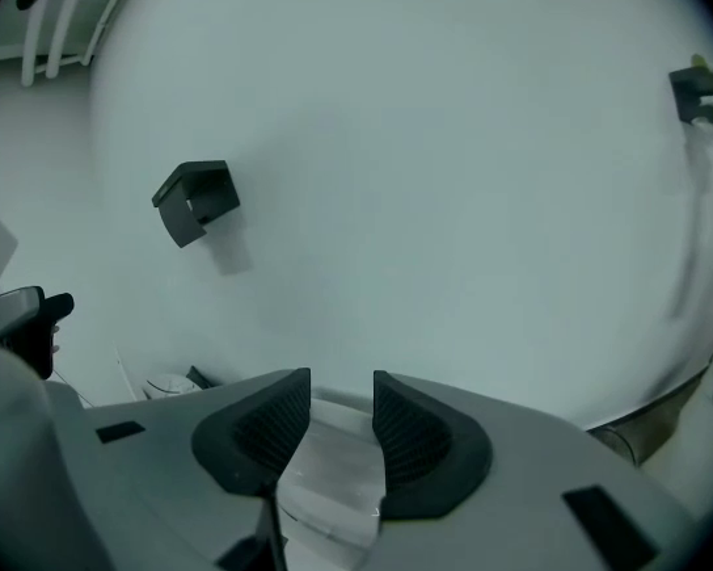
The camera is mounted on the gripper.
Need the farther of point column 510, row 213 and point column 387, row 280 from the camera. point column 387, row 280
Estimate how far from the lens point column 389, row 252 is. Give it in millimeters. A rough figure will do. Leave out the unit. 314
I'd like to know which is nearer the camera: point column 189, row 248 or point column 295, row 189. point column 295, row 189
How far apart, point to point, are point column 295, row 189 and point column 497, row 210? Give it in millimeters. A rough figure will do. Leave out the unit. 315
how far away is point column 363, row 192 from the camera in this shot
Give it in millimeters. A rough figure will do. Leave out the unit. 280
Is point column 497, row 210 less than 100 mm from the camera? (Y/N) N.
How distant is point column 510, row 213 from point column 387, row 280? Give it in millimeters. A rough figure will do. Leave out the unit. 216
